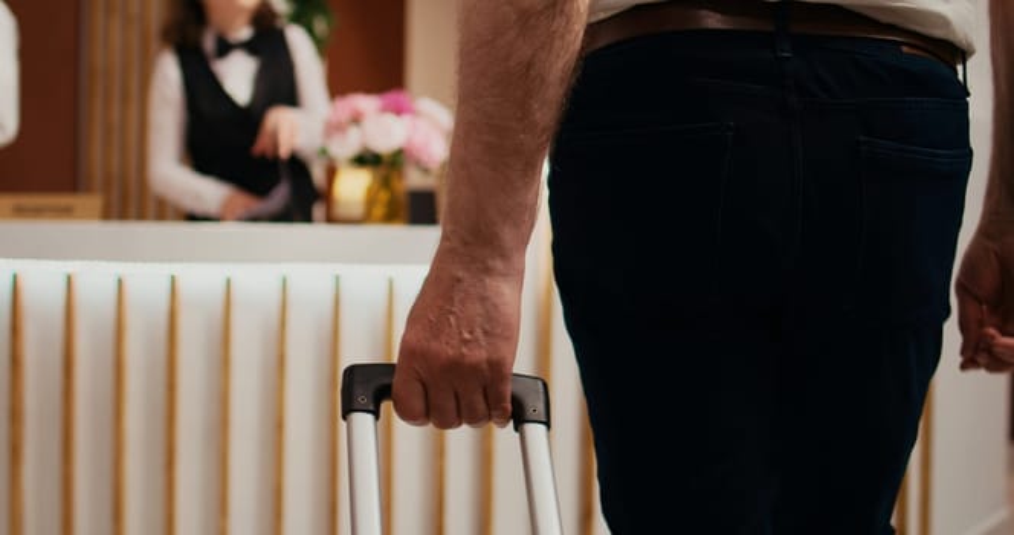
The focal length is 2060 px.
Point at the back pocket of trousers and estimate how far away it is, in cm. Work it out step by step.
Location: (909, 228)
Endpoints: (903, 320), (915, 147)
Size in the image = sqrt((915 - 903)^2 + (320 - 147)^2) = 173 px
True size ≈ 17.9 cm
Distance = focal length * true size / size in the image = 2060 * 17.9 / 173 = 213.1 cm
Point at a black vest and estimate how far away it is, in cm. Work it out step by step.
Location: (243, 124)
Endpoints: (197, 48), (280, 220)
Size in the image = sqrt((280 - 197)^2 + (220 - 48)^2) = 191 px
True size ≈ 38.0 cm
Distance = focal length * true size / size in the image = 2060 * 38.0 / 191 = 409.8 cm
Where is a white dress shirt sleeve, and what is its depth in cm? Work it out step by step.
Location: (174, 145)
Endpoints: (156, 58), (193, 213)
Size in the image = sqrt((193 - 156)^2 + (213 - 58)^2) = 159 px
True size ≈ 31.5 cm
Distance = focal length * true size / size in the image = 2060 * 31.5 / 159 = 408.1 cm
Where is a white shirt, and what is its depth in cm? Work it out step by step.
Location: (242, 92)
Endpoints: (148, 165), (319, 58)
Size in the image = sqrt((319 - 148)^2 + (165 - 58)^2) = 202 px
True size ≈ 40.2 cm
Distance = focal length * true size / size in the image = 2060 * 40.2 / 202 = 410.0 cm
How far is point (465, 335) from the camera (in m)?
2.12
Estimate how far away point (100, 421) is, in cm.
320.8
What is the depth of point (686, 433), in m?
2.13
